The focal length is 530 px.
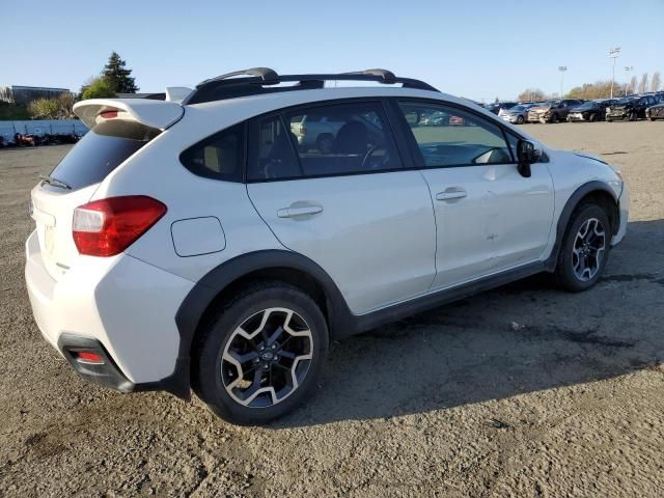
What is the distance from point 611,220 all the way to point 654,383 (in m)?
2.09

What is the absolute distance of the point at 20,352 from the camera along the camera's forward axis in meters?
3.85

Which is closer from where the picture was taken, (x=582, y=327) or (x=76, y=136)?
(x=582, y=327)

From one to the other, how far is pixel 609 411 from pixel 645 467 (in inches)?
18.4

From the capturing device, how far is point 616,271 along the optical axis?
499cm

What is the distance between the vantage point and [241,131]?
9.16 ft

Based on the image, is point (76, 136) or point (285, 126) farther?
point (76, 136)

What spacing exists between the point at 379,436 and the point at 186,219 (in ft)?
4.77

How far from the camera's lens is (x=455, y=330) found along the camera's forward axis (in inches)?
154

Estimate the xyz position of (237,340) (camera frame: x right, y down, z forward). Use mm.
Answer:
(-493, 477, 2752)

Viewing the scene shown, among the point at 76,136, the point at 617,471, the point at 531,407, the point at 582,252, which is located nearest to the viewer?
the point at 617,471

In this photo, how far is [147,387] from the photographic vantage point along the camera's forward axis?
2529 millimetres

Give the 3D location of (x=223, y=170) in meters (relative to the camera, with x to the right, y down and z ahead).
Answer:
(-0.55, -0.40, 2.70)

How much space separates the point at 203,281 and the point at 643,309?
11.1 feet

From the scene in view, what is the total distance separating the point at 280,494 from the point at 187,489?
44 centimetres

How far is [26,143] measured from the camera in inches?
1628

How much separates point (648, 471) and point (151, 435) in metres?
2.41

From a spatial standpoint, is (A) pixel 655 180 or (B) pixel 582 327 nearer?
(B) pixel 582 327

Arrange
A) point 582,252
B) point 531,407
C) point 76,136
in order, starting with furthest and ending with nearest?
point 76,136, point 582,252, point 531,407

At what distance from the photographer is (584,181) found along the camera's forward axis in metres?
4.33

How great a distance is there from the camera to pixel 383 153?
329 centimetres

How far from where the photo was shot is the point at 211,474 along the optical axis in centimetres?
250

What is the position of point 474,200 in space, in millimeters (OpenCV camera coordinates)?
(960, -324, 3562)
